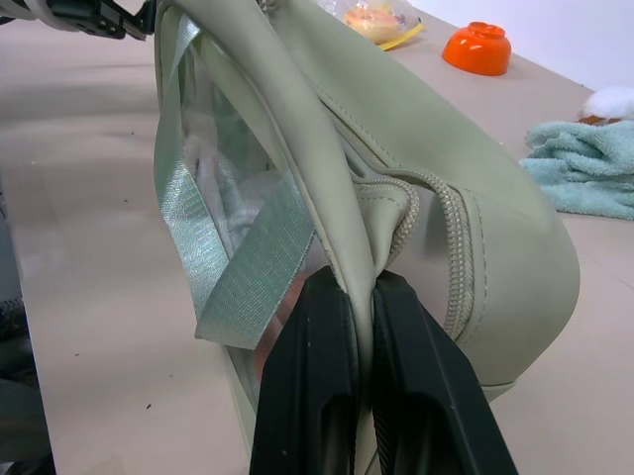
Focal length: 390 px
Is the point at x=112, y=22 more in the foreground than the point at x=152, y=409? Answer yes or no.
No
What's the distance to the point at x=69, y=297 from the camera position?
9.3 inches
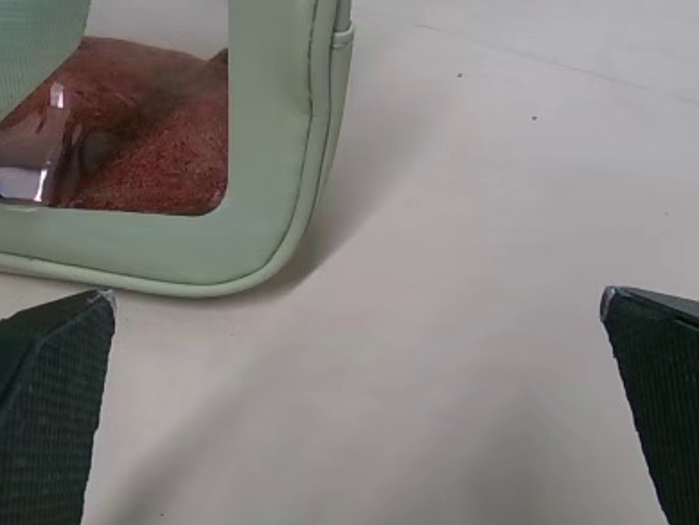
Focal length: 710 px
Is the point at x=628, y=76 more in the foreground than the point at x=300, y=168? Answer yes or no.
No
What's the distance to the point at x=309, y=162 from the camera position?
6.8 inches
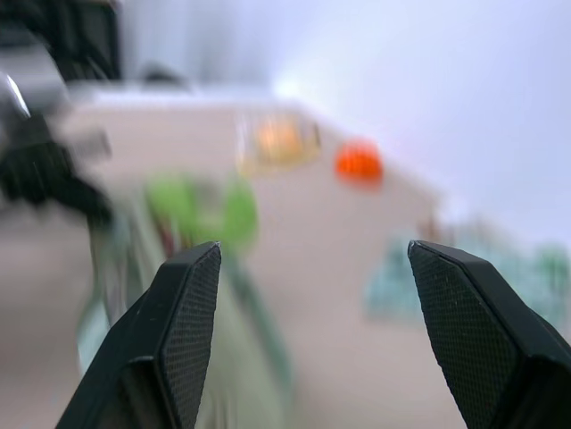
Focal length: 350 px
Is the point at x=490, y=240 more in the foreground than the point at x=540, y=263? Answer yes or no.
No
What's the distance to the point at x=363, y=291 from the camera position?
17.4 inches
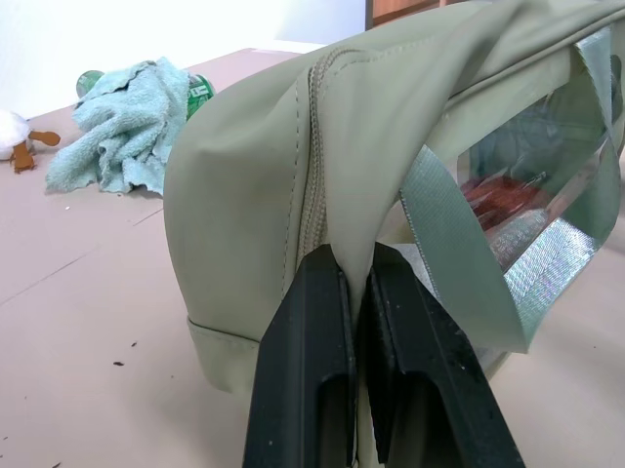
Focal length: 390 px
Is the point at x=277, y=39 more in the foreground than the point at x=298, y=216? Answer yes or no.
No
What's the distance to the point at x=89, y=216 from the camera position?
13.3 inches
